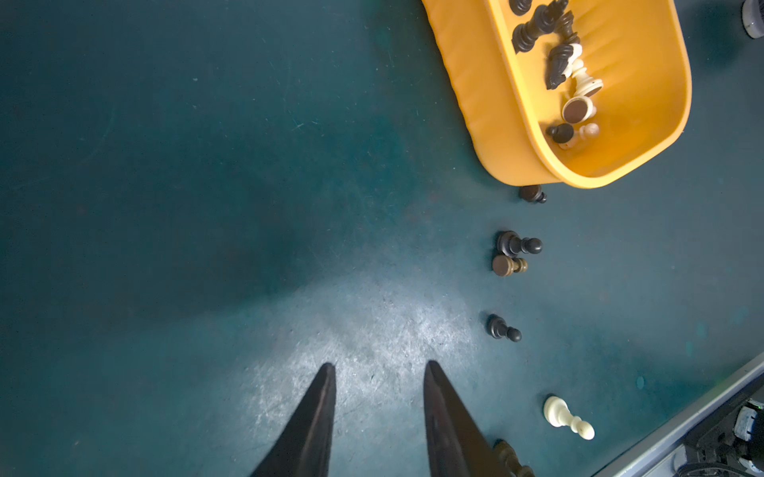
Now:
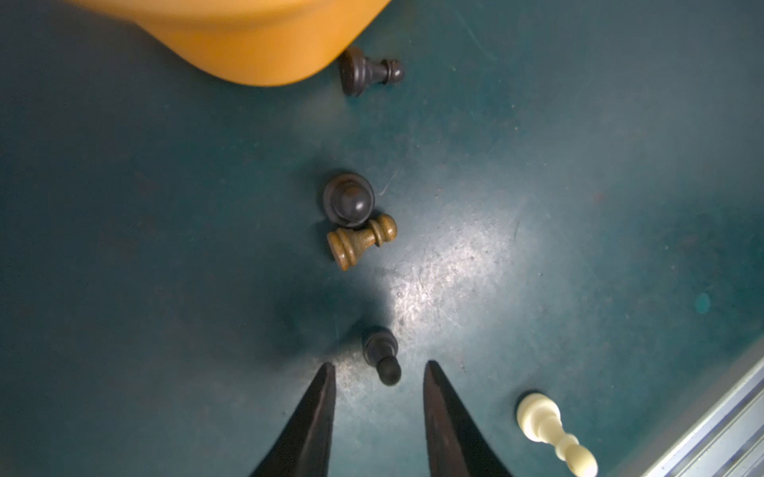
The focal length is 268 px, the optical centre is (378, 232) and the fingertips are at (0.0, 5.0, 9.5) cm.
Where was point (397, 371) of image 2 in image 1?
[518, 337]
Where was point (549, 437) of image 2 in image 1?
[565, 420]
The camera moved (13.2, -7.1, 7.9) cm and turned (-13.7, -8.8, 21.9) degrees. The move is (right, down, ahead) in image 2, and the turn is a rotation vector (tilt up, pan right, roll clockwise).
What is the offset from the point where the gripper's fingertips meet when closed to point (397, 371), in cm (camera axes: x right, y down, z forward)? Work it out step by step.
Match in image 1: (518, 337)
Lens distortion: small
Corrected for the turn = (518, 337) rotated by (13.7, 8.8, -21.9) degrees = (587, 207)
Parallax in x = 587 - 397 = 190 px
Pixels from centre = 587 - 378 = 209 px
Depth = (focal length * move right - pixels from centre * move ahead) / parallax = (268 * 13.2 - 209 * 7.9) / 190 = (3537.6 - 1651.1) / 190 = 1886.5 / 190 = 9.9 cm
Right of the camera: about 0.7 cm
Down from the camera: about 4.8 cm
From the fingertips = (right, down, depth) - fingertips = (0.7, 4.8, 9.9) - (0.0, 5.0, 9.5) = (0.7, -0.2, 0.4) cm
Would closing now pinch that exact spot? yes
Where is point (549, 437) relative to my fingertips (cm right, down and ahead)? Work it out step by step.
Match in image 1: (565, 420)
Lens distortion: small
Corrected for the turn = (565, 420) rotated by (13.7, 8.8, -21.9) degrees = (659, 268)
Parallax in y = 268 - 437 = -169 px
Pixels from centre = 268 - 232 = 36 px
Depth = (focal length * move down - pixels from centre * move ahead) / parallax = (268 * (-7.1) - 36 * 7.9) / (-169) = (-1902.8 - 284.4) / (-169) = -2187.2 / (-169) = 12.9 cm
Right of the camera: about 8.2 cm
Down from the camera: about 9.3 cm
From the fingertips = (right, down, depth) - fingertips = (8.2, 9.3, 12.9) - (0.0, 5.0, 9.5) = (8.2, 4.3, 3.4) cm
Would closing now pinch that exact spot? no
